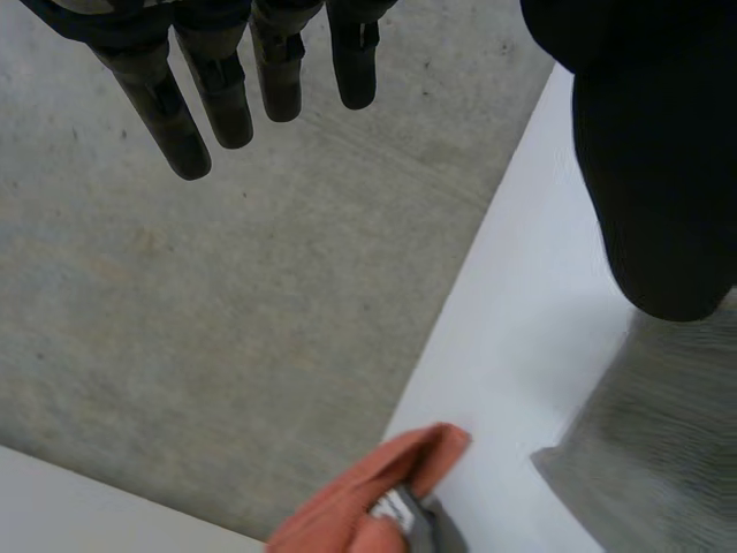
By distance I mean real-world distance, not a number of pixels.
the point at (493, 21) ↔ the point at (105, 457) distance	0.811 m
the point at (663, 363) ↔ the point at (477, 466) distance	0.177 m
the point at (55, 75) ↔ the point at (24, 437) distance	0.474 m
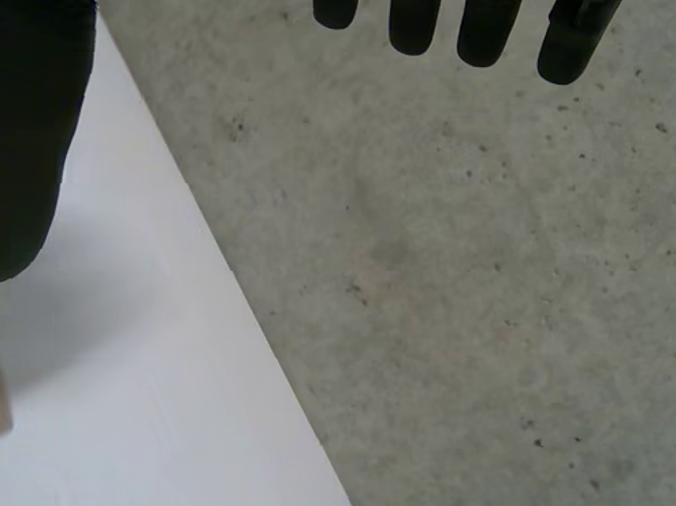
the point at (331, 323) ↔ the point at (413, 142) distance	0.203 m
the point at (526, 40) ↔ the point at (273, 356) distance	0.404 m
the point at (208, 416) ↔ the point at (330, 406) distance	0.253 m
